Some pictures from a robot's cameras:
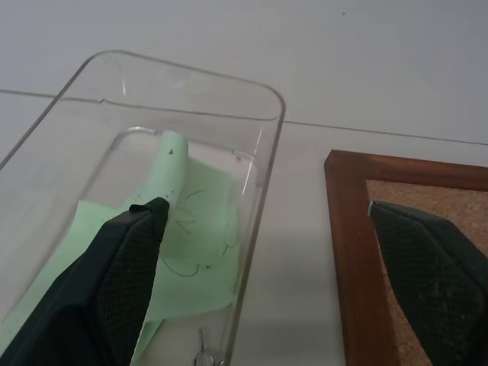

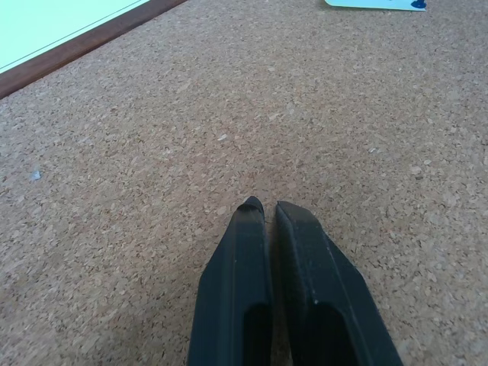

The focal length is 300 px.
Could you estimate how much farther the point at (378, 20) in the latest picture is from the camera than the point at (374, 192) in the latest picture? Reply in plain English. Depth-wise, the point at (378, 20) in the latest picture exceeds the point at (374, 192) in the latest picture by 69 mm.
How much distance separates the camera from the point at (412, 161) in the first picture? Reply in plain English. The camera sees the point at (412, 161) in the first picture at a depth of 191 mm.
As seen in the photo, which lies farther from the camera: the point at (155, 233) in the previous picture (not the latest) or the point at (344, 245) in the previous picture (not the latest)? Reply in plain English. From the camera's viewpoint, the farther of the point at (155, 233) in the previous picture (not the latest) and the point at (344, 245) in the previous picture (not the latest) is the point at (344, 245) in the previous picture (not the latest).
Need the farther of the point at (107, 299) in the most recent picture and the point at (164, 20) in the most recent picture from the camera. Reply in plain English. Of the point at (107, 299) in the most recent picture and the point at (164, 20) in the most recent picture, the one sitting further away is the point at (164, 20) in the most recent picture.
